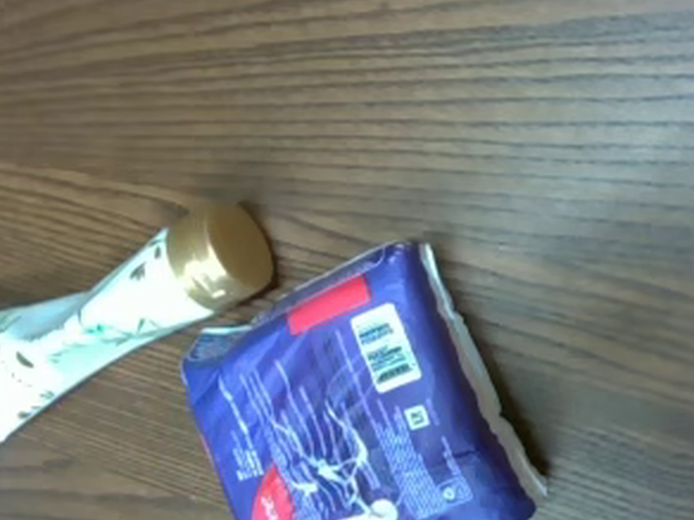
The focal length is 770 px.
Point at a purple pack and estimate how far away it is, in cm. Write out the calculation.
Pixel: (381, 480)
Edge pixels: (224, 485), (486, 379)
Apparent size = √((486 − 224)² + (485 − 379)²) = 283 px
True size ≈ 12.4 cm
Distance = focal length × true size ÷ apparent size = 770 × 12.4 ÷ 283 = 33.7 cm
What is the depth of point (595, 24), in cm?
32.3
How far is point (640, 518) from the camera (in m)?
0.33
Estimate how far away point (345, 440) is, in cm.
31.4
